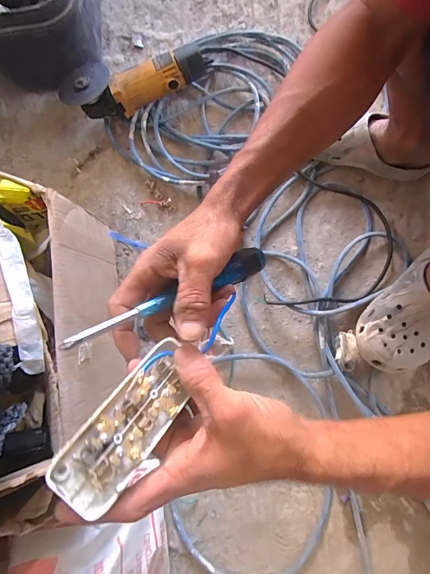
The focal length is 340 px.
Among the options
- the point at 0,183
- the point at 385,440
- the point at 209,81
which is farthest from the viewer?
the point at 209,81

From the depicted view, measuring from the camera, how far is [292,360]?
0.56m

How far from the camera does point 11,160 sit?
24.98 inches

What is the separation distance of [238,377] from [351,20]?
1.594 feet

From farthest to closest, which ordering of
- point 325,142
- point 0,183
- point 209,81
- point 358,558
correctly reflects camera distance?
point 209,81 > point 358,558 > point 0,183 > point 325,142

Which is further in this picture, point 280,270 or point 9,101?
point 9,101

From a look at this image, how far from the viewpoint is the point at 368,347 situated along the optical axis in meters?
0.51

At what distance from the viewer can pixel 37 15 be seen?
488 mm

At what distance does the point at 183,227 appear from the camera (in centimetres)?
26.9

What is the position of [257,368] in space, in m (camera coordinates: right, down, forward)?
(0.074, 0.132, 0.570)

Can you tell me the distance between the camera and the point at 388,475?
23.3 cm

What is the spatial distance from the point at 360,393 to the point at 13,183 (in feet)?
1.89

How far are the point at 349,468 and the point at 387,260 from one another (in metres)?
0.42

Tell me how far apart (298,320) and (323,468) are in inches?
14.25

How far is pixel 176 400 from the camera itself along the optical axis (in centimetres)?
24.9

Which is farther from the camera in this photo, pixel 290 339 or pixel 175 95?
pixel 175 95

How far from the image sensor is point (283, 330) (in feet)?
1.89

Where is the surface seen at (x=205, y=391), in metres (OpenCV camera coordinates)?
(-0.005, 0.068, 0.229)

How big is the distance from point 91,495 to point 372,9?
40.5 centimetres

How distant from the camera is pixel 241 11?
649 millimetres

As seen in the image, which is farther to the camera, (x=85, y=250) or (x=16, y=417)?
(x=85, y=250)

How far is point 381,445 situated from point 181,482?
14.2 centimetres

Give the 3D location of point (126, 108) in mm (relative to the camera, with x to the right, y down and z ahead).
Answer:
(-159, -326, 599)
